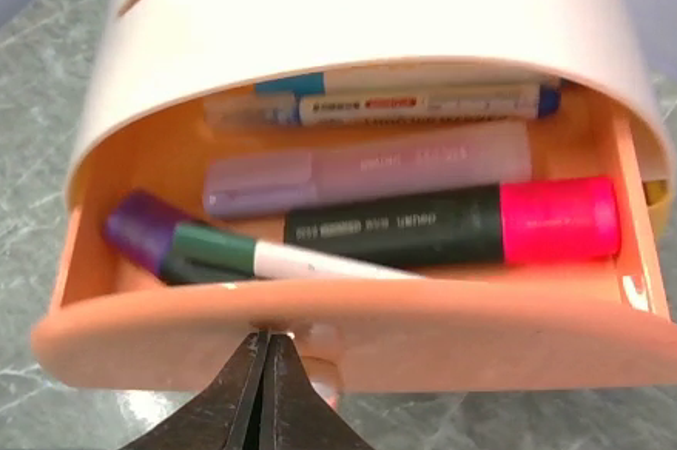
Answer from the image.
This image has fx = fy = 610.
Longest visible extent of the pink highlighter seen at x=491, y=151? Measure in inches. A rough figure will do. I'd put the pink highlighter seen at x=491, y=151 at 4 inches.
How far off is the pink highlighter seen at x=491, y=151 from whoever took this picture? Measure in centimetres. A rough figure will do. The pink highlighter seen at x=491, y=151 sits about 20 centimetres away.
